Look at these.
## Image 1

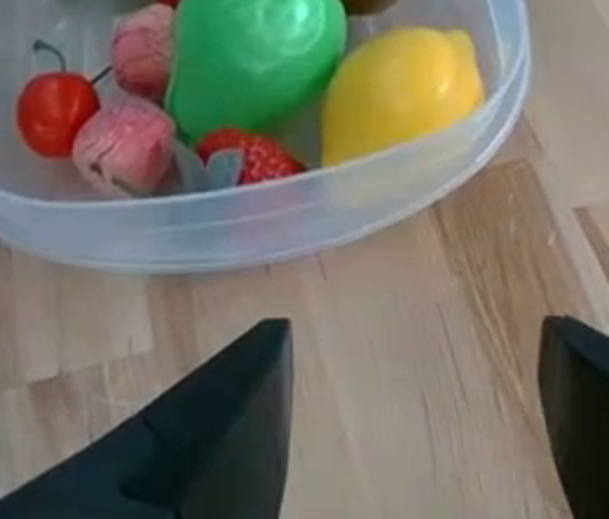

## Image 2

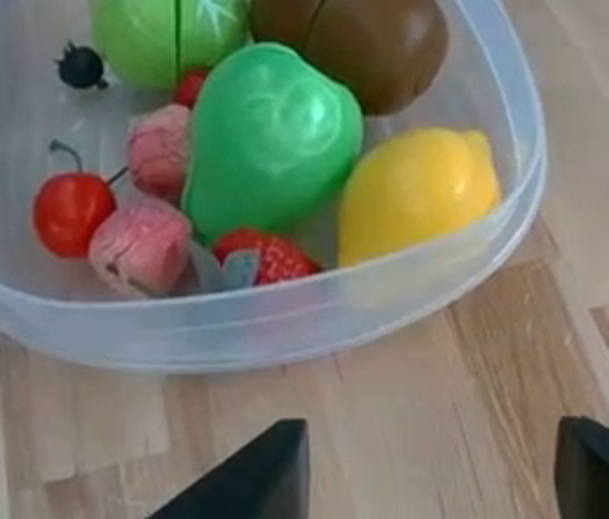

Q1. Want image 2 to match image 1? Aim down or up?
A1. down

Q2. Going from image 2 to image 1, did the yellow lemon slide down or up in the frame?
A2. up

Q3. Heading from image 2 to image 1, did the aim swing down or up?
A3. down

